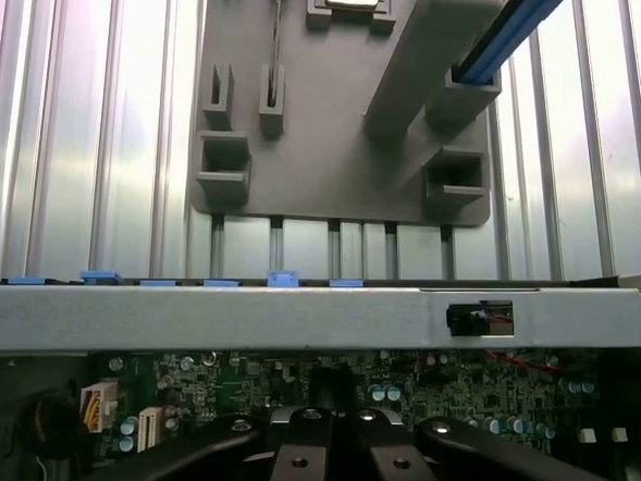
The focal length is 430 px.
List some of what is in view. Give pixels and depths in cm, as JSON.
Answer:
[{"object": "case wall", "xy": [290, 316], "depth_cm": 11.7}]

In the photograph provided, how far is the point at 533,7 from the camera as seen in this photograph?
8.49 inches

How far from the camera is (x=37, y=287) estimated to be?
11.2 cm

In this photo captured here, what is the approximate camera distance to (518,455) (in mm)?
90

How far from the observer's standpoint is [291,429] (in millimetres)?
103

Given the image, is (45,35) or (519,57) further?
(519,57)

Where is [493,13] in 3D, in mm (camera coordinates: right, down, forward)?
(72, -94, 179)

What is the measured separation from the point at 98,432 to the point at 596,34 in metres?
0.462

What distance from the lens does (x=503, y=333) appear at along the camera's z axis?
0.404 feet

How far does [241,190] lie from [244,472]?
0.197 metres

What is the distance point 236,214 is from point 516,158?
210 mm

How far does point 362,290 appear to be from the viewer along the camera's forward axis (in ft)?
0.397

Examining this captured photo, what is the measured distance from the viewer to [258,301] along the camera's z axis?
117 millimetres

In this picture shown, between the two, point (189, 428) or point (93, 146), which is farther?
point (93, 146)

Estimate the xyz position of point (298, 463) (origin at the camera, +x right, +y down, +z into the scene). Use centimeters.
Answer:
(-0.5, 4.6, 8.8)

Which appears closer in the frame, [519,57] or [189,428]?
[189,428]

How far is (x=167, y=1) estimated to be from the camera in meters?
0.319

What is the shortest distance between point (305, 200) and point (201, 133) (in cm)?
8.1
